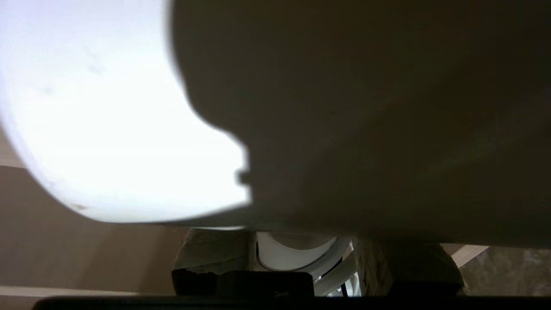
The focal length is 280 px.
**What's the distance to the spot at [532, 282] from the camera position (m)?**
About 0.259m.

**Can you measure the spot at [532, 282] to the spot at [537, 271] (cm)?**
1.2cm

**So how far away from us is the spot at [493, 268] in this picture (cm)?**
Looks like 30.1cm.

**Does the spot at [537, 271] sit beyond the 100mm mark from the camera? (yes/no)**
Yes

